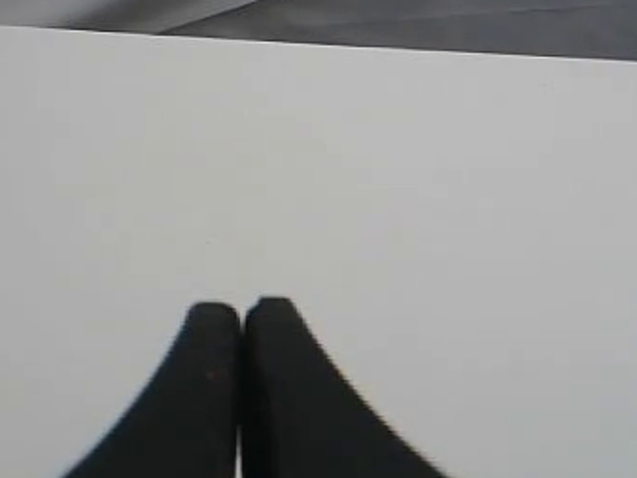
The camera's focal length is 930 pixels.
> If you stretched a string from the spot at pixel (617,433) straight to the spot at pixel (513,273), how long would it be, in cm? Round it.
Approximately 11 cm.
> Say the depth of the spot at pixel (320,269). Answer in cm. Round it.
Estimated at 47 cm.
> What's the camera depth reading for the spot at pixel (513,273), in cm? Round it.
Somewhere near 47 cm.
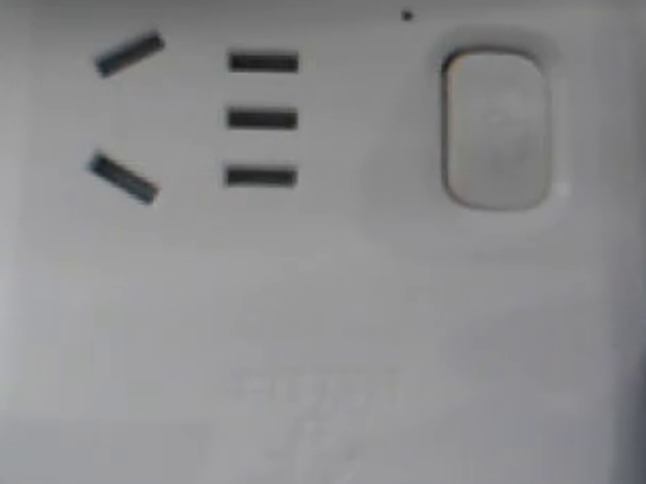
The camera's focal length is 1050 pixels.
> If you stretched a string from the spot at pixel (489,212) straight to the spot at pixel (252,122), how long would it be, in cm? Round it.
Approximately 3 cm.
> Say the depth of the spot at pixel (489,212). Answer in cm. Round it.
Estimated at 11 cm.
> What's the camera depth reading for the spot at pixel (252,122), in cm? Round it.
Somewhere near 11 cm.
